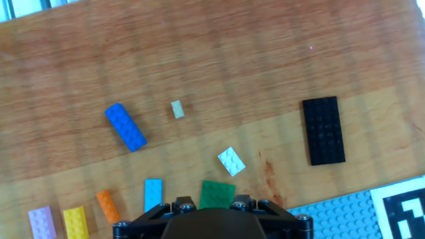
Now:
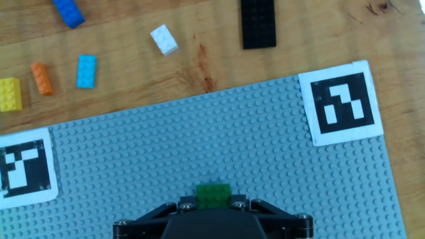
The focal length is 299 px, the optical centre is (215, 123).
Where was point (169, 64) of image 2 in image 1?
[237, 183]
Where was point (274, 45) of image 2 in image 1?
[343, 161]
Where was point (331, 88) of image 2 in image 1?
[403, 203]
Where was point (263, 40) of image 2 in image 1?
[331, 156]
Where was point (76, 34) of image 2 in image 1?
[138, 156]
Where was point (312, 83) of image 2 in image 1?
[384, 199]
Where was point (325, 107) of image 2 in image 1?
[399, 222]
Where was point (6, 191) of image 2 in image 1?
out of view
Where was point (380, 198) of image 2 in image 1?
out of view
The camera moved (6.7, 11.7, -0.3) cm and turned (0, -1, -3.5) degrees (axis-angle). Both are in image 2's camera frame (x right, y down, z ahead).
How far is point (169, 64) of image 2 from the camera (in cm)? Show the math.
In image 1: (237, 183)
Lens distortion: small
Without the rotation = (237, 183) rotated by (0, 1, 3.5) degrees = (239, 184)
Parallax in y = 184 - 64 = 120 px
Pixels from centre = 184 - 123 = 61 px
Depth = (focal length · move down - pixels from centre · move ahead) / parallax = (299 · 11.7 - 61 · (-0.3)) / 120 = (3498.3 - (-18.3)) / 120 = 3516.6 / 120 = 29.3 cm
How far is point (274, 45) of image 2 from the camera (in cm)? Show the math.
In image 1: (343, 161)
Lens distortion: small
Without the rotation = (343, 161) rotated by (0, 1, 3.5) degrees = (347, 169)
Parallax in y = 169 - 45 = 124 px
Pixels from centre = 169 - 123 = 46 px
Depth = (focal length · move down - pixels from centre · move ahead) / parallax = (299 · 11.7 - 46 · (-0.3)) / 124 = (3498.3 - (-13.8)) / 124 = 3512.1 / 124 = 28.3 cm
